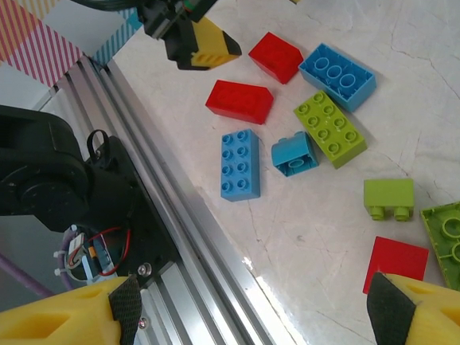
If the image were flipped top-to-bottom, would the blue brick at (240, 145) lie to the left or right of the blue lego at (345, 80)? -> left
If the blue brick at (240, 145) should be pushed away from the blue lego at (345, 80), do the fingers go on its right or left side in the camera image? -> right
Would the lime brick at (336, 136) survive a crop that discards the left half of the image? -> yes
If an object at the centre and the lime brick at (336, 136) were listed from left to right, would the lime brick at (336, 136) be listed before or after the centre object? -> after
